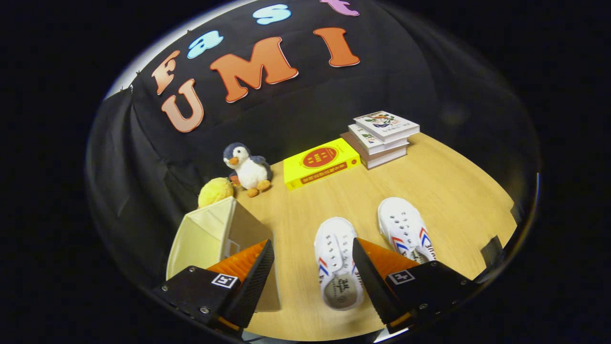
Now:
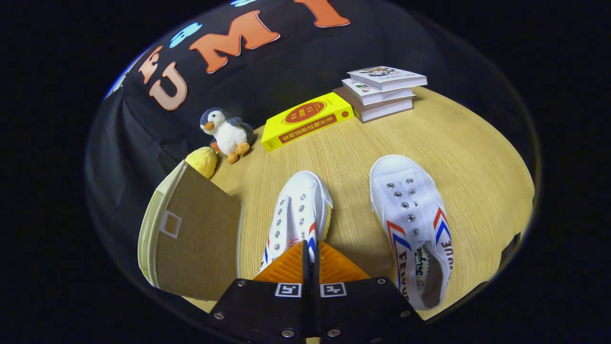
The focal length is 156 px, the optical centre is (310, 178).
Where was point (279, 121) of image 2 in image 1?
[298, 163]
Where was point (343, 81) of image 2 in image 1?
[350, 127]
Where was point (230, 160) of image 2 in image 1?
[251, 194]
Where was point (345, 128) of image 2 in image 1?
[354, 174]
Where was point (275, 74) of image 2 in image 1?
[290, 115]
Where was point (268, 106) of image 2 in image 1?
[281, 143]
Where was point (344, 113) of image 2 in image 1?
[353, 161]
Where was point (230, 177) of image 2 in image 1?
[254, 210]
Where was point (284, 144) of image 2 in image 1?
[304, 185]
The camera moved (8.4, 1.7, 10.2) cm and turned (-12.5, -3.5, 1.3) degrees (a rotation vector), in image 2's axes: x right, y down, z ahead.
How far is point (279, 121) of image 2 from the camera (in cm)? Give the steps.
In image 1: (298, 163)
Lens distortion: too large to triangulate
Depth ~ 48.0 cm
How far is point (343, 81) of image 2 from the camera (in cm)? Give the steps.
In image 1: (350, 127)
Lens distortion: too large to triangulate
Depth ~ 47.9 cm
